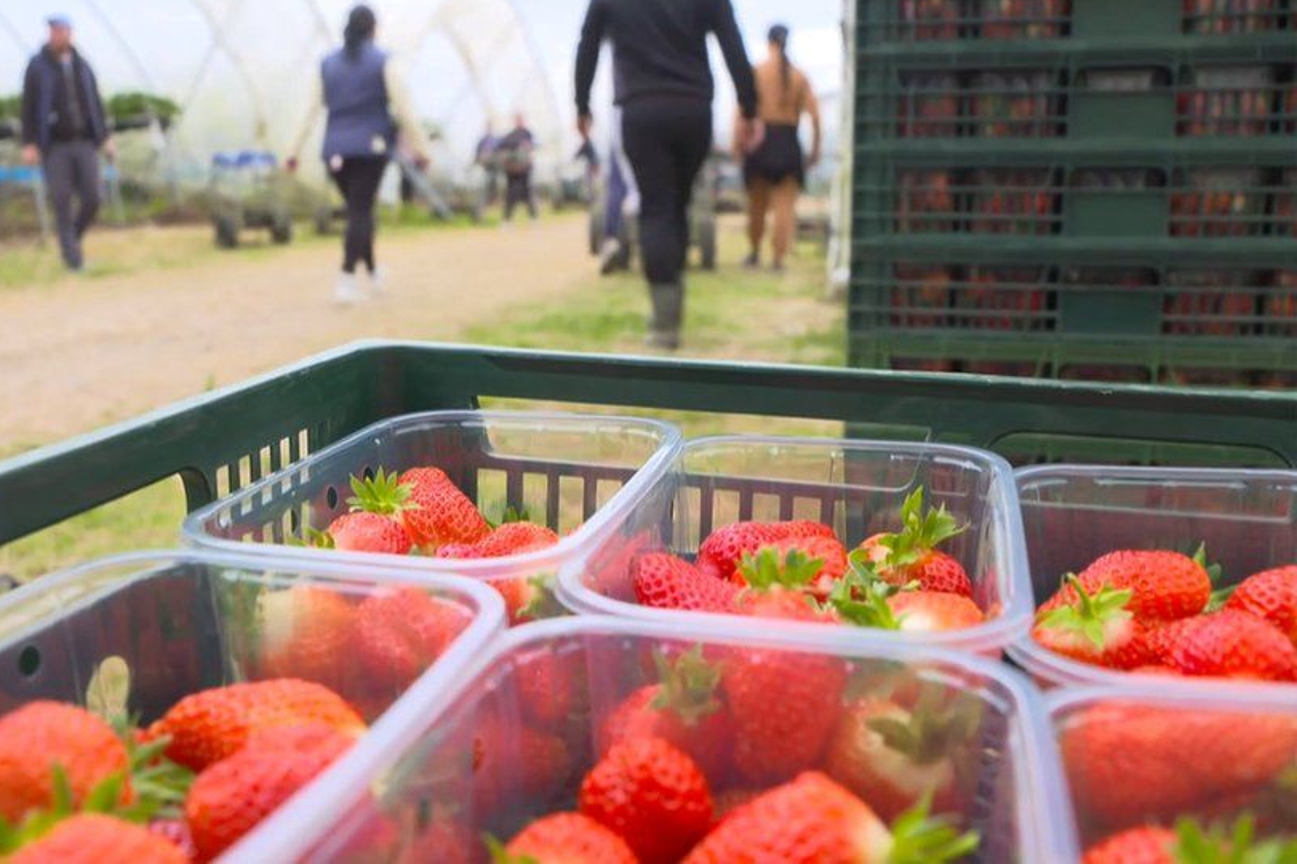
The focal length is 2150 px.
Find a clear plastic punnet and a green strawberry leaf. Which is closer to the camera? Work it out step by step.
Clear plastic punnet: at (482, 468), depth ~ 68.7 cm
Green strawberry leaf: at (1089, 612), depth ~ 55.8 cm
Depths: 55.8 < 68.7
Closer: green strawberry leaf
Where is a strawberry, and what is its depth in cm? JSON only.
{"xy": [0, 772], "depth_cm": 47.5}
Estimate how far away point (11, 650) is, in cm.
51.5
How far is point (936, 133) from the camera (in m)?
0.913
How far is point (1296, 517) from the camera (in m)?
0.615
